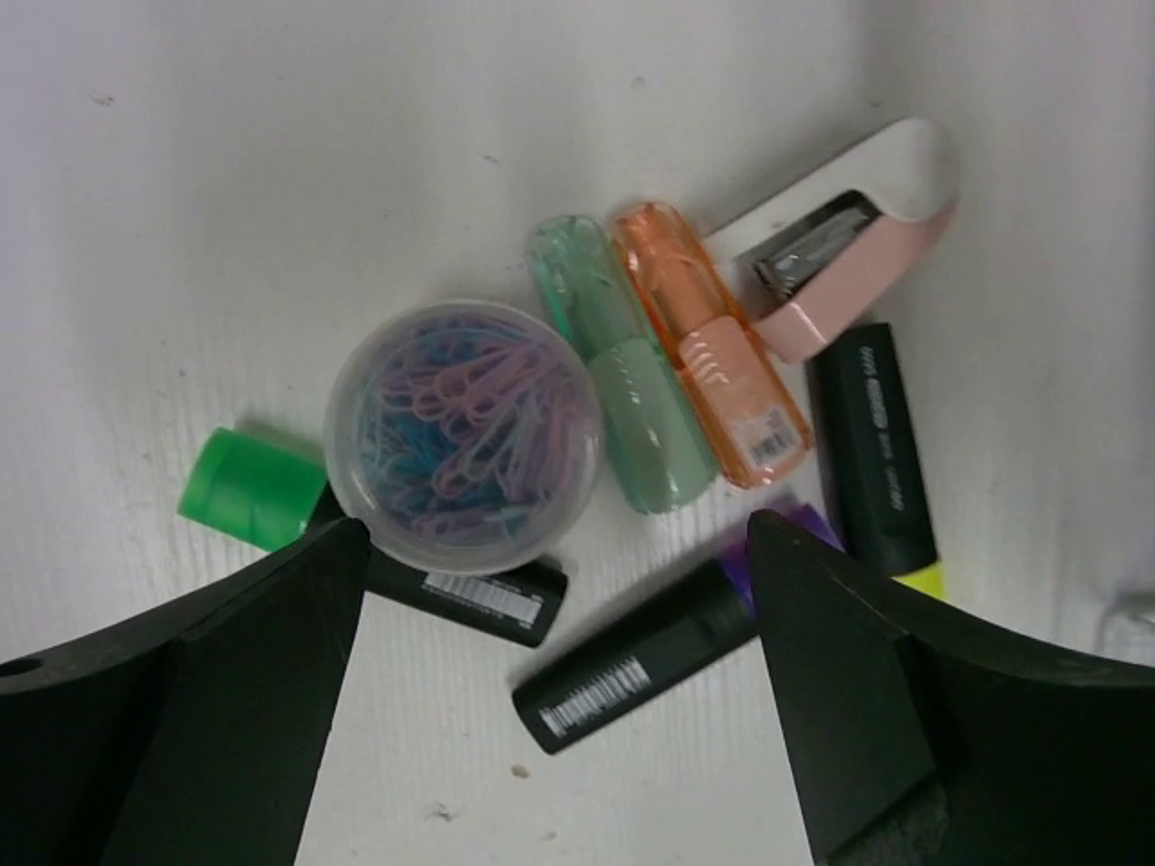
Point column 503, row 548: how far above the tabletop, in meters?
0.047 metres

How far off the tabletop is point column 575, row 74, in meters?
0.000 metres

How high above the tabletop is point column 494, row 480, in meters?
0.044 metres

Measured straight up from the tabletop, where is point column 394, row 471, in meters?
0.044 metres

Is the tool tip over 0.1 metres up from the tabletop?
no

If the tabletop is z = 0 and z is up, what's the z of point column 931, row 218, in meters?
0.024 metres

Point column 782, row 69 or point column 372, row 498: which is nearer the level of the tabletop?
point column 782, row 69

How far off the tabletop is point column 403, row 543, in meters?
0.046 metres

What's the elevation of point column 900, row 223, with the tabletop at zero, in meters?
0.024 metres

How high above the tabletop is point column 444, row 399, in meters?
0.042 metres

